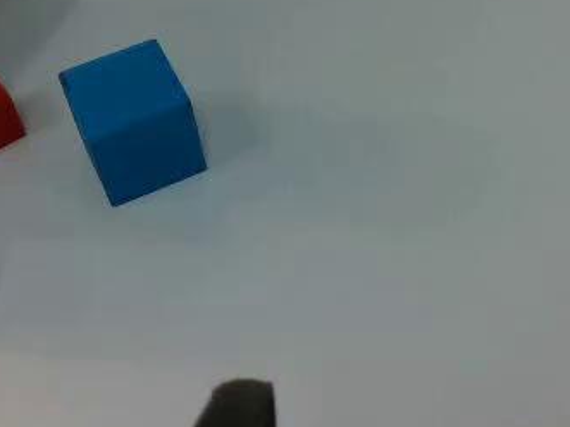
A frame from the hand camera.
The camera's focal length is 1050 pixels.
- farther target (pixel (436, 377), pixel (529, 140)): Pixel (529, 140).
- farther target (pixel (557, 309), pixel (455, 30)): Pixel (455, 30).
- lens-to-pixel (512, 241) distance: 46.8cm.
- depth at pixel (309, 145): 51.4cm.
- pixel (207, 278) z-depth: 47.0cm.
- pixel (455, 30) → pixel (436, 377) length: 21.1cm.
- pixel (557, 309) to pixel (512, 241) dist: 3.9cm.
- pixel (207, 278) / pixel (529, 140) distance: 16.9cm.
